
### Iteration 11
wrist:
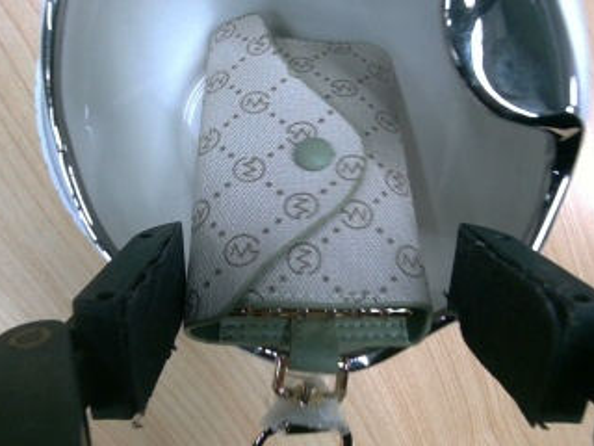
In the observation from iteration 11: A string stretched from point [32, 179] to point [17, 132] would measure 1.9 centimetres.

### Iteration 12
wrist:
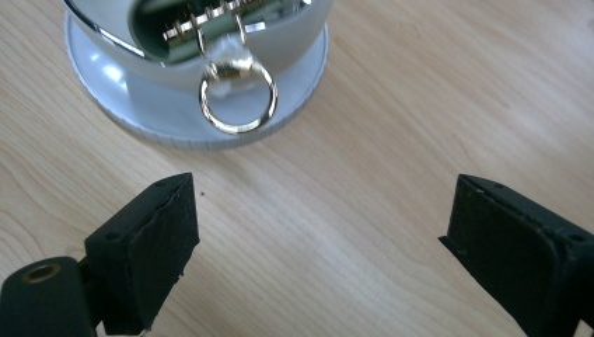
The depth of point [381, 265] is 19.1 centimetres.
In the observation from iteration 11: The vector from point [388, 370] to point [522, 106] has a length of 17.5 centimetres.
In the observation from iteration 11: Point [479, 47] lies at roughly 7.6 centimetres from the camera.
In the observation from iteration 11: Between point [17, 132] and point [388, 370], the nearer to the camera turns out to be point [17, 132].
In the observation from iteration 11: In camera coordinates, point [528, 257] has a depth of 7.7 centimetres.
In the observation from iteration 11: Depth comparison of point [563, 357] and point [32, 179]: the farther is point [32, 179].
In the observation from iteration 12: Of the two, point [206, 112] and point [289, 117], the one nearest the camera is point [206, 112].
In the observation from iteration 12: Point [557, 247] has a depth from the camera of 6.1 centimetres.
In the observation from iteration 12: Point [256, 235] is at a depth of 18.3 centimetres.
